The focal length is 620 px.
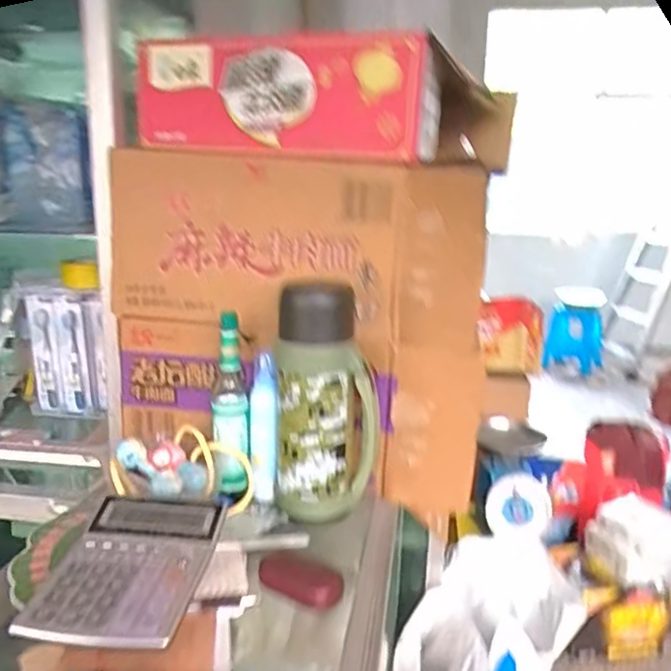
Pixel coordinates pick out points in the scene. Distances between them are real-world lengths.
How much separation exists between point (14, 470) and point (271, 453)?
0.471 meters

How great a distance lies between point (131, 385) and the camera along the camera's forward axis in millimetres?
842

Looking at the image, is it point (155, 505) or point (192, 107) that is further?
point (192, 107)

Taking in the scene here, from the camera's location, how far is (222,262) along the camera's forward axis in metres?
0.779

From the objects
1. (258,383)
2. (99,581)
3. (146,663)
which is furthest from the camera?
(258,383)

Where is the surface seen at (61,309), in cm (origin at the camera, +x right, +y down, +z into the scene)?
(-47.8, -4.5, 107.8)

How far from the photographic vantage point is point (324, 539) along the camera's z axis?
84.1cm

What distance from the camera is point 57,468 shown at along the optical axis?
974 mm

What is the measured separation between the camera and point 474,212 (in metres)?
0.671

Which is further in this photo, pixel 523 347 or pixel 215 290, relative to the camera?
pixel 523 347

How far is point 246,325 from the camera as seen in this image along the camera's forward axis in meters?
0.791

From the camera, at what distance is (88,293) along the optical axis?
3.427 feet

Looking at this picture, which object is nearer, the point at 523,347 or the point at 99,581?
the point at 99,581

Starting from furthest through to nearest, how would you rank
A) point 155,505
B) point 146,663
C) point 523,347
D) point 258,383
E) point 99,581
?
point 523,347 > point 258,383 > point 155,505 > point 99,581 > point 146,663

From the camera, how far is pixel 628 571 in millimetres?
1659

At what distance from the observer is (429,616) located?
1124 millimetres

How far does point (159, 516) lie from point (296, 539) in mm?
149

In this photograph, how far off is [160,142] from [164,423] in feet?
1.218

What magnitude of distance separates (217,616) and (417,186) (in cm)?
48.6

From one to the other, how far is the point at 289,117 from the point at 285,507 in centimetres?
46.0

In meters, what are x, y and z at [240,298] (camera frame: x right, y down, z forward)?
(-0.121, -0.047, 0.787)

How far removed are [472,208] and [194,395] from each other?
1.414 feet

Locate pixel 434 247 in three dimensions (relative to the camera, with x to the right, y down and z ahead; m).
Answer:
(0.113, -0.101, 0.704)
